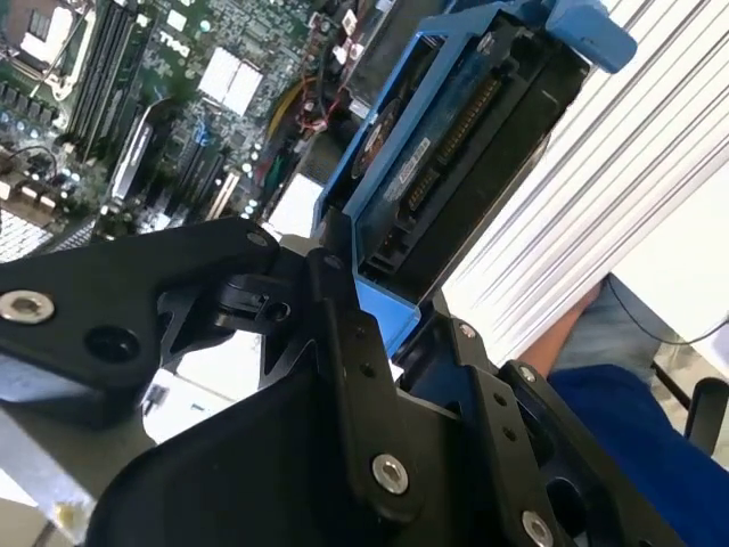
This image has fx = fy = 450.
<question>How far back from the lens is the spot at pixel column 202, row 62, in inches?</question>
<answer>15.7 in</answer>
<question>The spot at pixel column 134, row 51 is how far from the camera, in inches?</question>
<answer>15.1 in</answer>
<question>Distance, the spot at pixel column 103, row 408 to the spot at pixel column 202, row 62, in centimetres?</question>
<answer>40.9 cm</answer>
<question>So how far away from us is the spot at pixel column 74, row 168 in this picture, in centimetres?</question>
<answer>44.2 cm</answer>
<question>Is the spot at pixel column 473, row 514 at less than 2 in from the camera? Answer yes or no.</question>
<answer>no</answer>
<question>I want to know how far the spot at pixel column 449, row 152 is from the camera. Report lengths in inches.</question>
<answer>4.9 in</answer>
